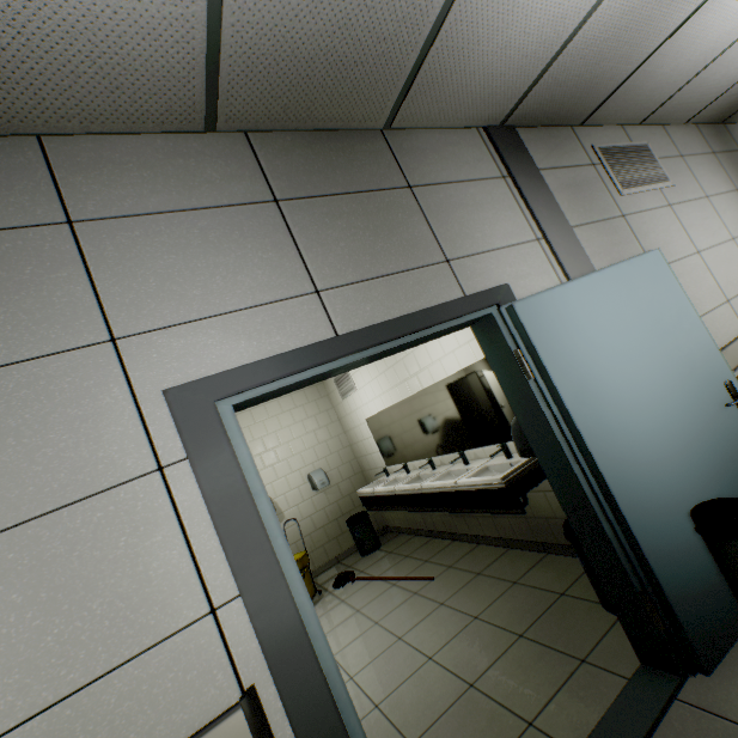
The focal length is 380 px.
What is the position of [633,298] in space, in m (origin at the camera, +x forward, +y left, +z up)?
(2.42, -1.66, 0.44)

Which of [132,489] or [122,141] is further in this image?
[122,141]

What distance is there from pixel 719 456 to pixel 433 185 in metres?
2.33

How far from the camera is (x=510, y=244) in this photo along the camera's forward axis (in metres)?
2.39

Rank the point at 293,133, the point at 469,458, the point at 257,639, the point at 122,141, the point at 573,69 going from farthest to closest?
the point at 469,458 > the point at 573,69 > the point at 293,133 > the point at 122,141 > the point at 257,639

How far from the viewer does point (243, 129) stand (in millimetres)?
1826

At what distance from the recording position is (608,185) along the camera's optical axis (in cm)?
312

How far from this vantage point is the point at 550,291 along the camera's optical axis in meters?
2.21

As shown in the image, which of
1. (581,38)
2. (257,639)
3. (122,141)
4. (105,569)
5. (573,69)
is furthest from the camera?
(573,69)

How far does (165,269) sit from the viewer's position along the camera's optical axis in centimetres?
150

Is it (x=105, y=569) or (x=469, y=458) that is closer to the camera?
(x=105, y=569)

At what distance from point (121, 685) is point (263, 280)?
143 cm

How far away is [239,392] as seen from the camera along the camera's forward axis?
1.45m

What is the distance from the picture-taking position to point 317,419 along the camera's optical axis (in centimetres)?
676

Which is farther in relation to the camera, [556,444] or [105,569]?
[556,444]

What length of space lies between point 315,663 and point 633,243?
3.43 meters

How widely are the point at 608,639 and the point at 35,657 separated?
2833mm

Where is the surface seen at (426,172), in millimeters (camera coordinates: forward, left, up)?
(2293, -340, 1166)

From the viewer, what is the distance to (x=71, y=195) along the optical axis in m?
1.45

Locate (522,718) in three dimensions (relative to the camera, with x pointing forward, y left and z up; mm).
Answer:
(2065, -831, -1901)

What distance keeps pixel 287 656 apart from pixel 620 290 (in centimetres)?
260

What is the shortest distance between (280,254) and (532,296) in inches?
54.5

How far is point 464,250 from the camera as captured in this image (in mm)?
2212
